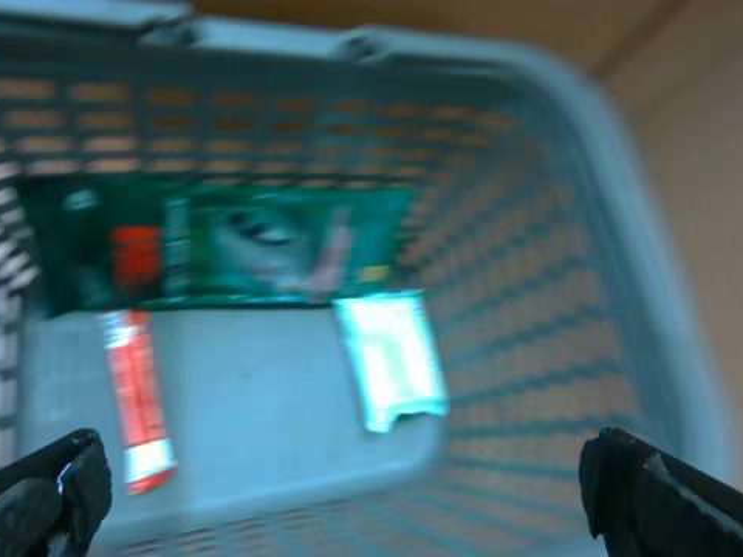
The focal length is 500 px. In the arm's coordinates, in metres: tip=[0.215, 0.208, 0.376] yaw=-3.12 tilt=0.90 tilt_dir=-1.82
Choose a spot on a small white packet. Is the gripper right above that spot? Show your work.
Small white packet: pixel (384, 317)
Where the gripper would land: (209, 481)
Error right in the picture ≈ 0.143 m
Error up in the picture ≈ 0.146 m
Picture right, in the arm's axes = (cos(yaw), sin(yaw)) = (cos(-3.12), sin(-3.12)) = (-1.000, -0.022)
Picture up, in the arm's axes = (-sin(yaw), cos(yaw)) = (0.022, -1.000)
Move = error right × picture right + error up × picture up = 0.143 × (-1.000, -0.022) + 0.146 × (0.022, -1.000) = (-0.140, -0.149) m
Target = tip + move = (0.215, 0.208) + (-0.140, -0.149) = (0.075, 0.059) m
Distance to move = √((-0.140)² + (-0.149)²) = 0.204 m
Lined up (within 0.02 m)? 0.204 ≥ 0.02, so no
